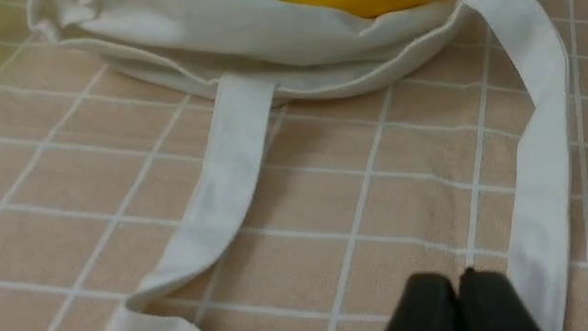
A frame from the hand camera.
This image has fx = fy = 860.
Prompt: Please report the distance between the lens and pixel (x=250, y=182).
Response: Pixel (x=250, y=182) appears at a camera distance of 37.0 cm.

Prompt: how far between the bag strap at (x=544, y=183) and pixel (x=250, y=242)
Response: Measured in 3D, the distance from the bag strap at (x=544, y=183) to pixel (x=250, y=242) is 12.2 cm.

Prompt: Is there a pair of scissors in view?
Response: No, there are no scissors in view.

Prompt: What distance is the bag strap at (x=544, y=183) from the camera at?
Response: The camera is separated from the bag strap at (x=544, y=183) by 34.6 cm.

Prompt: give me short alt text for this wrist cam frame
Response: White fabric bag on a checked surface

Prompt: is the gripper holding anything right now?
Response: No, nothing

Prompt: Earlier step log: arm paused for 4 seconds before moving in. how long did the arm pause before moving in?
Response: 4 seconds

